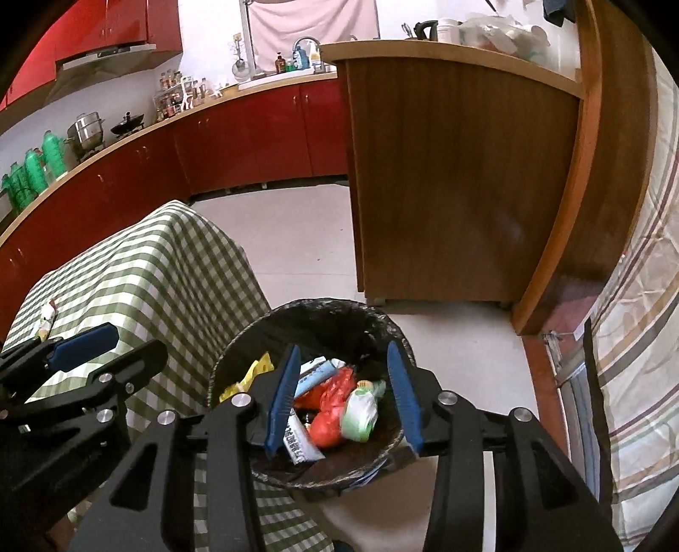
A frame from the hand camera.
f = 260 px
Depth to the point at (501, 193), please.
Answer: Estimated at 50.6 centimeters.
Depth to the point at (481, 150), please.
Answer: Estimated at 44.6 centimeters.
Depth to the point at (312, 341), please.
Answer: Estimated at 34.1 centimeters.
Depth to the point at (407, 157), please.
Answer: Estimated at 49.7 centimeters.
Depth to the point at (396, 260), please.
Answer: Estimated at 70.8 centimeters.
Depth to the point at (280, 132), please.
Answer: Estimated at 142.8 centimeters.
